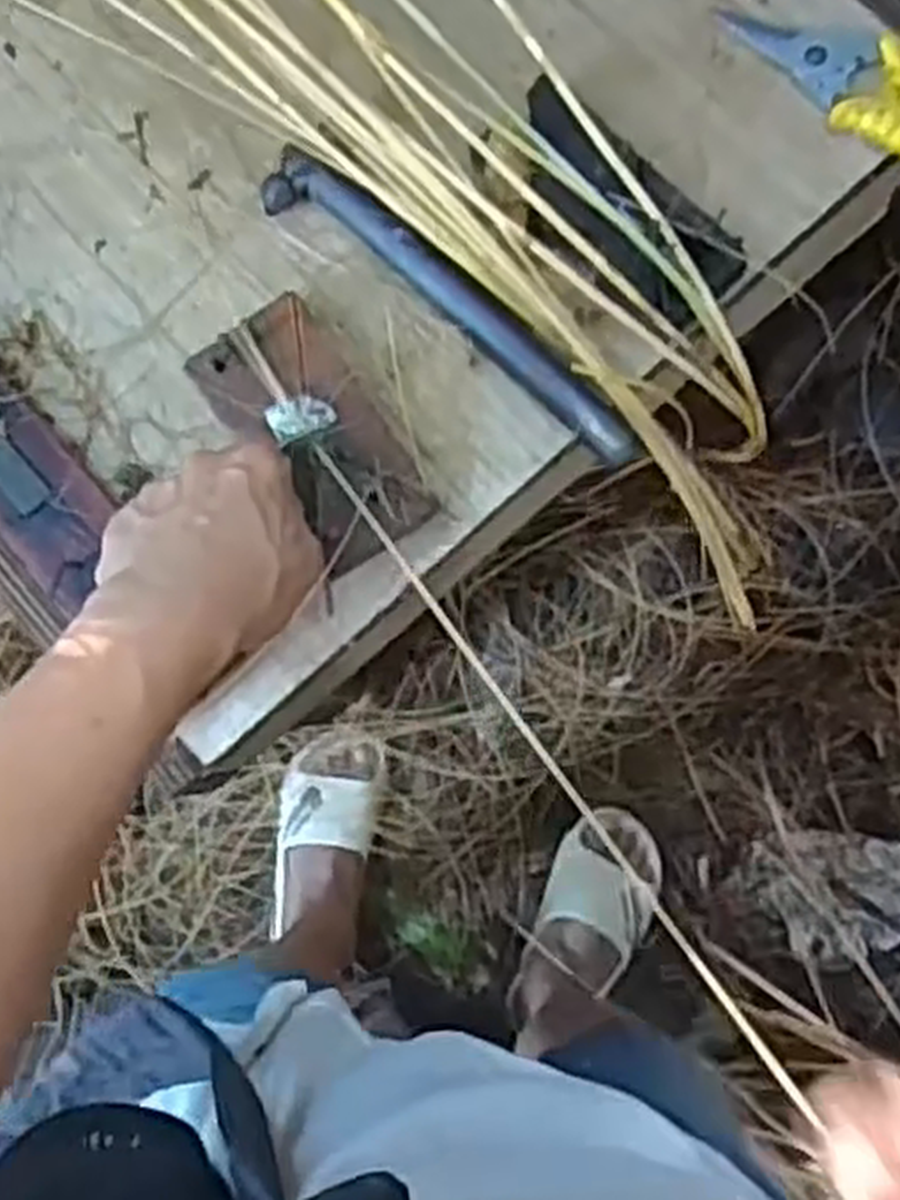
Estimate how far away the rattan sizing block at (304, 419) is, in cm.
55.4
